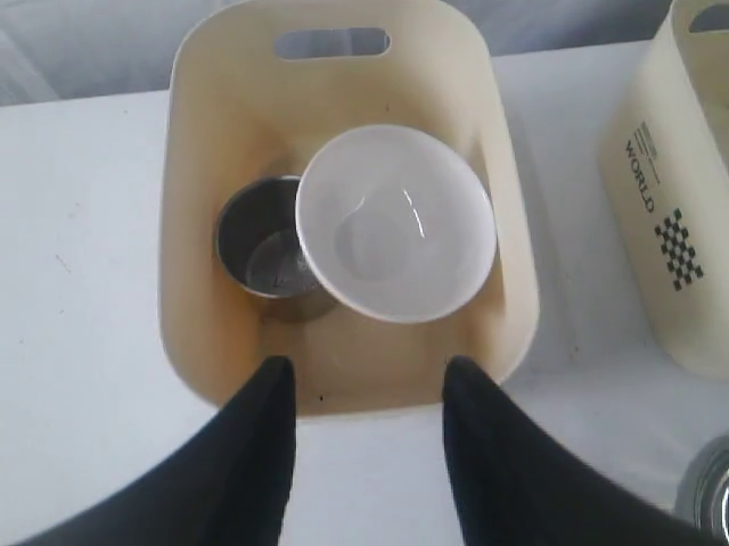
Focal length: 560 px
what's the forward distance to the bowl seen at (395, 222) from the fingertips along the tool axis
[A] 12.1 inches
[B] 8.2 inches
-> B
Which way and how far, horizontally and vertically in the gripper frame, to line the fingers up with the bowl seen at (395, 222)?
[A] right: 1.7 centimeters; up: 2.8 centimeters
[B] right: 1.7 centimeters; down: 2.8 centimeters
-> B
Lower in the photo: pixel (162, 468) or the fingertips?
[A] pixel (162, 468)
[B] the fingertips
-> A
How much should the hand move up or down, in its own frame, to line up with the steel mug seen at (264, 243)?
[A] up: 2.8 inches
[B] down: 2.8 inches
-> B
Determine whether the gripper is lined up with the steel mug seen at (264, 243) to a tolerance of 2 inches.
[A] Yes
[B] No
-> B
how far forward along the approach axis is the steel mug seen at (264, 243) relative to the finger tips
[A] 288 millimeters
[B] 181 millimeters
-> A
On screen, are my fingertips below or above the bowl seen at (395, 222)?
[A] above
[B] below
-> B
